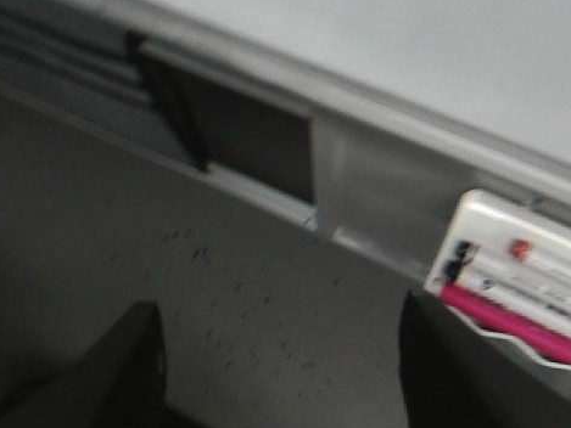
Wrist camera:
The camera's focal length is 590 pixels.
Q1. What depth would a depth sensor at the camera report for the surface at (x=437, y=198), in centimeters?
A1. around 44.5 cm

Q2. Is the surface at (x=52, y=237) farther from the camera than the surface at (x=519, y=181)?
A2. yes

Q3. Checking: how far is the surface at (x=294, y=404) from my camera right now, in centimeters?
A3. around 100.9 cm

Q4. Of the two, the surface at (x=548, y=67) and the surface at (x=15, y=129), which is closest to the camera?
A4. the surface at (x=548, y=67)

Q5. Can you tell how far the surface at (x=101, y=282) is from the camera, in centimeters?
A5. around 108.2 cm

